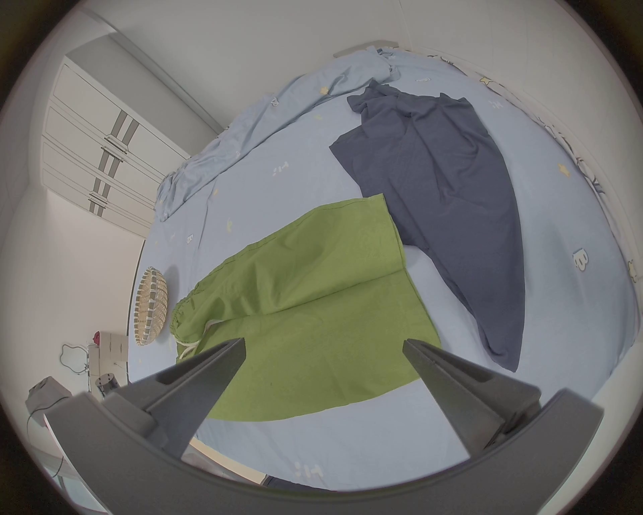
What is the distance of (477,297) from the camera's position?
6.10 inches

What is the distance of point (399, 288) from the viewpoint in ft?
0.679

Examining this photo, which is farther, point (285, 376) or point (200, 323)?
point (200, 323)

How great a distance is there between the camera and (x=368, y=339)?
0.200 m

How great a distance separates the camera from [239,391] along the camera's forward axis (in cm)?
23.2

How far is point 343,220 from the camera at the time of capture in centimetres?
25.9

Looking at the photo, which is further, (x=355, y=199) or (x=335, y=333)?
(x=355, y=199)

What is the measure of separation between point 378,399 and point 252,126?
0.814m

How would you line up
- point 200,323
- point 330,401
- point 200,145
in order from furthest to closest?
point 200,145 → point 200,323 → point 330,401

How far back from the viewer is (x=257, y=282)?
0.256 meters

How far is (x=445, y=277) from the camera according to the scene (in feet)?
0.607

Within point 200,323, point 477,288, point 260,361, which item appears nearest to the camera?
point 477,288

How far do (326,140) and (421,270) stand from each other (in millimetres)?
376

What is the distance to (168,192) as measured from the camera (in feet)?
2.582

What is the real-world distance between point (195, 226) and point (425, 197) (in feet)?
2.194

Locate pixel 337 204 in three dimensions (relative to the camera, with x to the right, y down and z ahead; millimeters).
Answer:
(26, -86, 276)

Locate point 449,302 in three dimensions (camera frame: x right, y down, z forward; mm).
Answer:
(157, 54, 180)

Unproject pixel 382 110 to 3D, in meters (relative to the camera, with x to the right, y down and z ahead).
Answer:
(0.139, -0.331, 0.306)

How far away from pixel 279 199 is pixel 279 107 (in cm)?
43.1

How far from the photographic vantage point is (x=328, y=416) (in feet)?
0.614

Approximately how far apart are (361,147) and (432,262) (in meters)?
0.264

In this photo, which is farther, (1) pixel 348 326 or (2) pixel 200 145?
(2) pixel 200 145

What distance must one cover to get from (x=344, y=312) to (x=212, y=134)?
180.3cm
